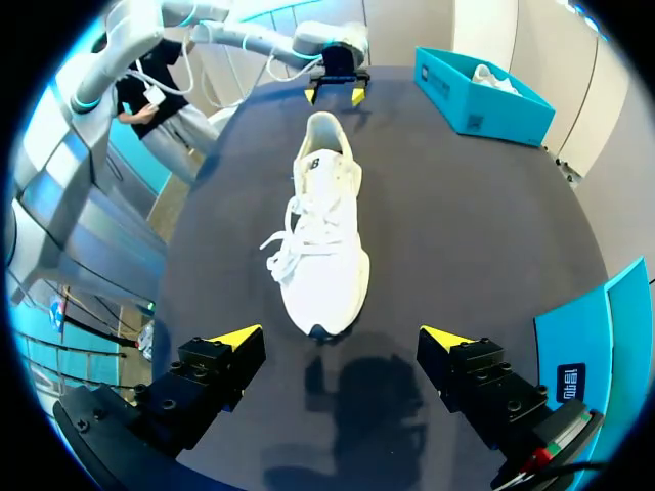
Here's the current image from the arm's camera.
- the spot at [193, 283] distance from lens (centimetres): 30.2
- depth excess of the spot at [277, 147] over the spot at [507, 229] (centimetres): 14.7
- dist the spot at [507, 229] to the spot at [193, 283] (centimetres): 53.1
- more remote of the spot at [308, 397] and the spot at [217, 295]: spot at [217, 295]
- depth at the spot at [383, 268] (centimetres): 27.8
